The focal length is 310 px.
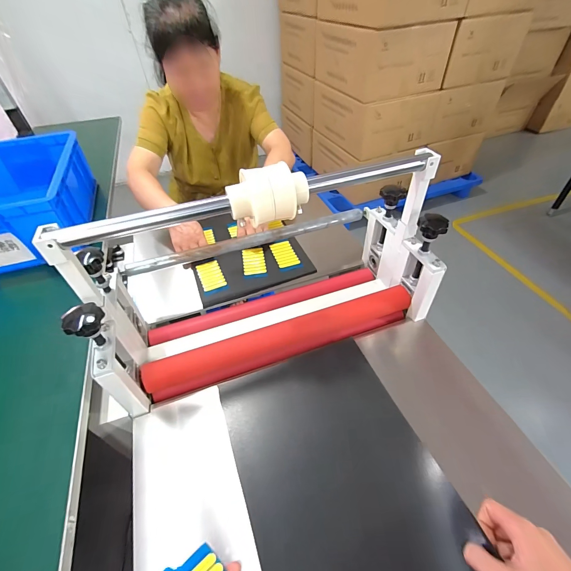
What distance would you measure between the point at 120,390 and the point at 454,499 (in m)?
0.460

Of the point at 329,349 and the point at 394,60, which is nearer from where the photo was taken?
the point at 329,349

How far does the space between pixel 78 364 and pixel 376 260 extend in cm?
59.1

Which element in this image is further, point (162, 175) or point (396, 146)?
point (396, 146)

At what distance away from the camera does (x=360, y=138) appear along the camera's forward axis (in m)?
1.696

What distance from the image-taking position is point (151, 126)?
86.0 cm

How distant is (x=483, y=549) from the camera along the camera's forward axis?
0.323m

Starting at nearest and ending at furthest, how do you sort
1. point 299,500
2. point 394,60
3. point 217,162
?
point 299,500, point 217,162, point 394,60

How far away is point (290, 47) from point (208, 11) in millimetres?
1638

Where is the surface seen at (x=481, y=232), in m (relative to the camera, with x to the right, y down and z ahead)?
(1.137, -0.309, 1.773)

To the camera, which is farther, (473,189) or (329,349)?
(473,189)

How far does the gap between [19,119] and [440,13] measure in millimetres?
1852

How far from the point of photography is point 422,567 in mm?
338

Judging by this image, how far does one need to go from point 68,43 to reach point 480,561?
2881mm

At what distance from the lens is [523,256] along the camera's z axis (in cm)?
162.9

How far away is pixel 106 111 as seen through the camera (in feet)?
7.467

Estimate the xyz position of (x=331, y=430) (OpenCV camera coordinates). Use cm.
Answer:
(7.0, 22.0, 46.5)

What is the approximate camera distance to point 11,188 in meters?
0.858

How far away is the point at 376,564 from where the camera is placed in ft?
1.175

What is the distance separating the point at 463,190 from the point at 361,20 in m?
1.281

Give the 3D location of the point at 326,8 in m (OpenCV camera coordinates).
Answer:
(0.207, -1.414, 1.566)

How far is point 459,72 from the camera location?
160.9cm

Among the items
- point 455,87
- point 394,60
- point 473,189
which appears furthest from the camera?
point 473,189
